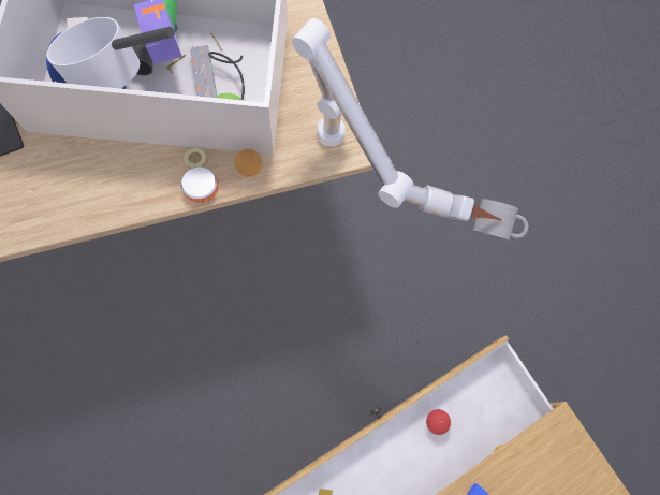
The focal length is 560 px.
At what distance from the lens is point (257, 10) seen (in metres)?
1.511

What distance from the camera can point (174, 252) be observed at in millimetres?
2076

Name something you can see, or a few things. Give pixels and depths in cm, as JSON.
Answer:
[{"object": "mug", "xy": [498, 224], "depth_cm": 127.8}, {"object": "box", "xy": [152, 20], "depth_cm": 131.7}]

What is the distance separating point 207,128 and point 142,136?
0.183 meters

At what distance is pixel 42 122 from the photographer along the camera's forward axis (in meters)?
1.378

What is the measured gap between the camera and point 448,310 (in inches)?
80.98

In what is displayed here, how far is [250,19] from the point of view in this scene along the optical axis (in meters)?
1.549

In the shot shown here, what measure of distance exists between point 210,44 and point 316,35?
494mm

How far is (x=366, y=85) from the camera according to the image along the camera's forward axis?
2.335 metres

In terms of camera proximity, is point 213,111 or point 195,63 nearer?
point 213,111

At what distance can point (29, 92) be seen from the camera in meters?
1.255

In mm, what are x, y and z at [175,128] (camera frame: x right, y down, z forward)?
(-362, -280, 1353)

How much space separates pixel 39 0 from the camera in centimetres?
141.7

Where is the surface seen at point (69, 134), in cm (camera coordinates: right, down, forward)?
(-63.7, -27.6, 142.5)

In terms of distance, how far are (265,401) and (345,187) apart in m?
0.844

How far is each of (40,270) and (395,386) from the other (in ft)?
4.290

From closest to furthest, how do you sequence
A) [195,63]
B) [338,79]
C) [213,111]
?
[338,79], [213,111], [195,63]
